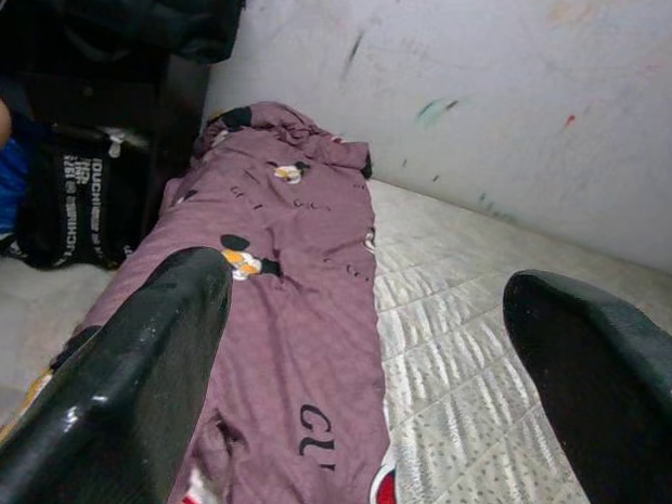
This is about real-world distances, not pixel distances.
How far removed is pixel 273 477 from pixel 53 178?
1.022 metres

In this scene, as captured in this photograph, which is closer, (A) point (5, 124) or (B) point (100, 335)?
(B) point (100, 335)

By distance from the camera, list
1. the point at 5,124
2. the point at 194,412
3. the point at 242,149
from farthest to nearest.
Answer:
the point at 242,149 > the point at 5,124 > the point at 194,412

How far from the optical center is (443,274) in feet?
3.329

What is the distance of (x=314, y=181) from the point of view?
115.2 centimetres

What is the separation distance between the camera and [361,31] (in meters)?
1.280

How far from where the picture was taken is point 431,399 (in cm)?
65.1

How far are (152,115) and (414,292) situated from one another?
0.731m

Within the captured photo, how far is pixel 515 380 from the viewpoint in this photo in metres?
0.753

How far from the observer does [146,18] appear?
0.888 meters

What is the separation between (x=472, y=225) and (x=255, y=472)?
1.166 m

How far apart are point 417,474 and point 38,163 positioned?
110.7 centimetres

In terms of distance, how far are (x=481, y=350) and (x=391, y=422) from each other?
0.288m

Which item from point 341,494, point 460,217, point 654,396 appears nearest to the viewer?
point 654,396

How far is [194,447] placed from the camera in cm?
39.4

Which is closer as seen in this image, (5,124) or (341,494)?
(341,494)

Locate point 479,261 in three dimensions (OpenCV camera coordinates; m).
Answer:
(0.382, 0.025, 1.156)

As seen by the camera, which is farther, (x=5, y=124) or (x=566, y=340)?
(x=5, y=124)

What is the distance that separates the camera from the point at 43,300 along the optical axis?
1069 millimetres

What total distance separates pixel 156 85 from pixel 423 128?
806mm

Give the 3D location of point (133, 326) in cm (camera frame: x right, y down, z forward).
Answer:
(-3.0, 1.1, 6.6)

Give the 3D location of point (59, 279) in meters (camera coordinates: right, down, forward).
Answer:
(-0.719, 0.070, 1.147)

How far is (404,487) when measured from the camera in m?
0.513
